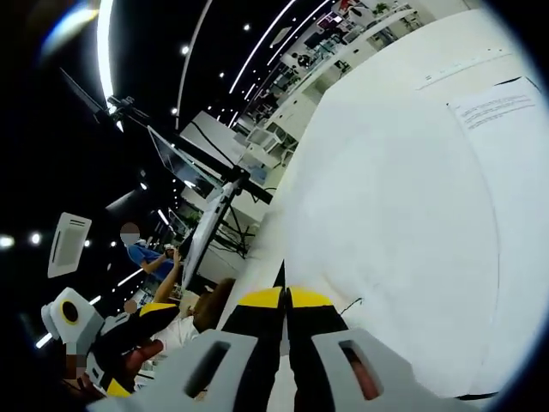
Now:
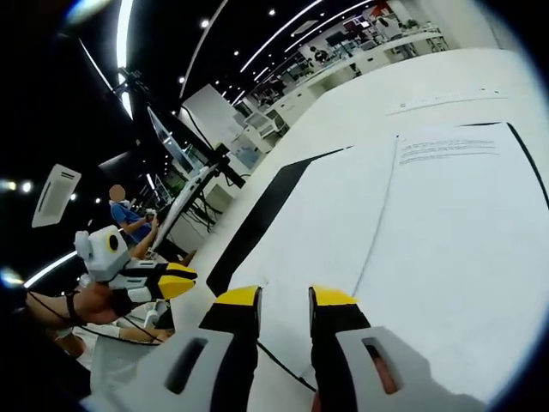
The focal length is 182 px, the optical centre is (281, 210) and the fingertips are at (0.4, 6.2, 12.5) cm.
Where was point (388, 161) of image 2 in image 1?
[454, 129]
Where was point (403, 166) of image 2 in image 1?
[474, 131]
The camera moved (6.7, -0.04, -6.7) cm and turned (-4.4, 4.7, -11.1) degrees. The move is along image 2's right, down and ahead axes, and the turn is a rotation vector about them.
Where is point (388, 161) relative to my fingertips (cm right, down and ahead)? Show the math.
Match in image 1: (454, 129)
Lens distortion: too large to triangulate
Estimated depth ~ 19.2 cm
Right of the camera ~ 13.3 cm
Down from the camera ~ -6.0 cm
From the fingertips = (right, down, depth) - fingertips = (13.3, -6.0, 19.2) - (0.4, 6.2, 12.5) = (12.9, -12.2, 6.7) cm
Between the fingers? no
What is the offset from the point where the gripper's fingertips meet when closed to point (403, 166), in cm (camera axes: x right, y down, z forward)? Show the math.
Match in image 1: (474, 131)
Lens distortion: too large to triangulate
Estimated depth ~ 16.8 cm
Right of the camera ~ 13.9 cm
Down from the camera ~ -4.9 cm
From the fingertips = (right, down, depth) - fingertips = (13.9, -4.9, 16.8) - (0.4, 6.2, 12.5) = (13.5, -11.1, 4.3) cm
Between the fingers? no
